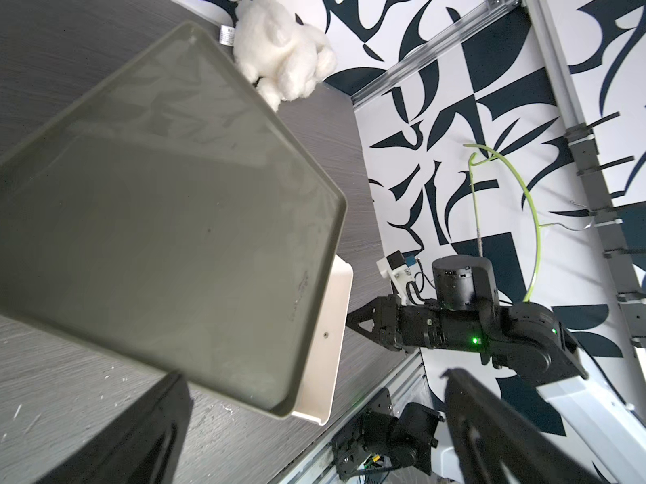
Given the spot at pixel 21,64 and the spot at pixel 460,155, the farther one from the lens is the spot at pixel 460,155.
Given the spot at pixel 527,20 and the spot at pixel 465,318, the farther one from the lens is the spot at pixel 527,20.
Given the spot at pixel 626,413 and the spot at pixel 605,226, the farther one from the lens is the spot at pixel 605,226.
The spot at pixel 527,20 lies at a distance from the spot at pixel 460,155 of about 0.289 m.
